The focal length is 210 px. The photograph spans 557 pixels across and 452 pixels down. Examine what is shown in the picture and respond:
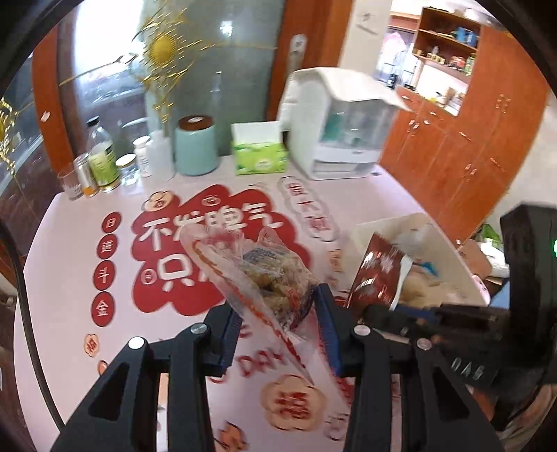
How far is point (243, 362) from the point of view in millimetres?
255

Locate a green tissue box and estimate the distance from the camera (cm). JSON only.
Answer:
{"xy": [259, 156], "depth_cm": 49.8}

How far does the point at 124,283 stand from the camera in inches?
11.44

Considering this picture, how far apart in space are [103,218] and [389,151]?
91.01 inches

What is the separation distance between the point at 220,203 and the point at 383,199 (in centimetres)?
44.4

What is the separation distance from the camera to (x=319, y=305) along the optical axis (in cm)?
10.5

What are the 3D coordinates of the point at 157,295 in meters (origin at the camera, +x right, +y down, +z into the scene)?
(-0.190, 0.096, 0.293)

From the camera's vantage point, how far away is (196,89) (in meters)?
0.43

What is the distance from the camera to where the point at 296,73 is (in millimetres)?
405

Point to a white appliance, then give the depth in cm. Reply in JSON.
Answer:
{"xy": [341, 139], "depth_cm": 47.6}

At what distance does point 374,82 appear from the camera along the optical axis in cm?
39.3

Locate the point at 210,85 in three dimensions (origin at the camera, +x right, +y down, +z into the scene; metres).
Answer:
(-0.172, -0.390, 0.436)

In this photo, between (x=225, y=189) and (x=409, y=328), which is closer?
(x=409, y=328)

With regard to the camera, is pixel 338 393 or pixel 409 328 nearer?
pixel 409 328

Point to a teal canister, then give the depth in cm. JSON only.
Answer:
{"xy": [195, 146], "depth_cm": 43.7}

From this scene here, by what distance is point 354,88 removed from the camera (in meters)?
0.36

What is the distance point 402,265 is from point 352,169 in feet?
1.59

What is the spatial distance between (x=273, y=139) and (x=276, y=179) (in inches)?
4.22

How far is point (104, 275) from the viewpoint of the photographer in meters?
0.29
